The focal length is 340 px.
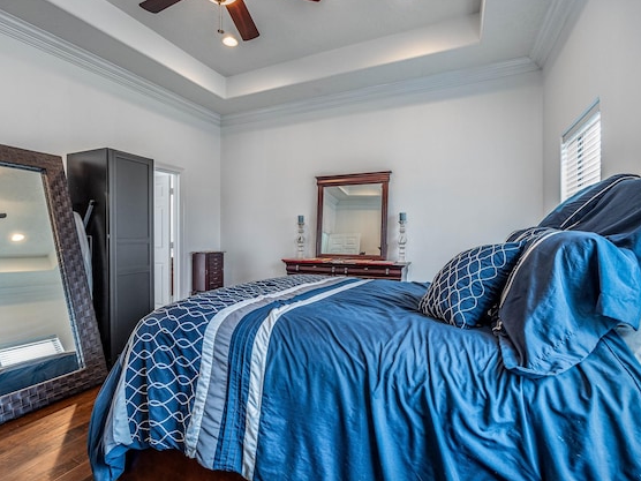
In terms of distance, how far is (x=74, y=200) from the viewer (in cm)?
317

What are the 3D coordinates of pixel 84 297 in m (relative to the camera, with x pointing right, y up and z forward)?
(-1.89, -0.45, 2.68)

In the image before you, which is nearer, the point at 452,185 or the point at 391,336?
the point at 391,336

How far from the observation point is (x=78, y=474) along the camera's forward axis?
1.63m

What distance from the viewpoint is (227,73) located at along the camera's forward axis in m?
4.29

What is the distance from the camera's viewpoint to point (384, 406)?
111 centimetres

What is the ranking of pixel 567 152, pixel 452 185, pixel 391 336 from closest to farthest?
1. pixel 391 336
2. pixel 567 152
3. pixel 452 185

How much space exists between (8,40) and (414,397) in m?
3.97

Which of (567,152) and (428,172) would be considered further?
(428,172)

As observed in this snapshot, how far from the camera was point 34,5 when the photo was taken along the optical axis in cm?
256

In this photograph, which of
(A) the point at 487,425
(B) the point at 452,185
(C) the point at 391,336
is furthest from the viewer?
(B) the point at 452,185

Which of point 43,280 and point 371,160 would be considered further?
point 371,160

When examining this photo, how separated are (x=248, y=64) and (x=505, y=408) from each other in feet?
14.0

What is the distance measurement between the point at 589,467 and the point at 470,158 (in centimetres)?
343

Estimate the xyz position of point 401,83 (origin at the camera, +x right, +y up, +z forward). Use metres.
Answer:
(0.95, 1.84, 4.03)

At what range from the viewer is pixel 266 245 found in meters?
4.80

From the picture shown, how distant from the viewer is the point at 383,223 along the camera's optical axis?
4.08 m

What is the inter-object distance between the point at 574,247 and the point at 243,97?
4.18 metres

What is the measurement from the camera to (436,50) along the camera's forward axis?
338cm

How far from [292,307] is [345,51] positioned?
129 inches

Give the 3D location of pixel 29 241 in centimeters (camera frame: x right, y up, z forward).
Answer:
(-221, -1, 254)

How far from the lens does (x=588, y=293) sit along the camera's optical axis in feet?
3.36

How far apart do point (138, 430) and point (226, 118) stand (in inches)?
178
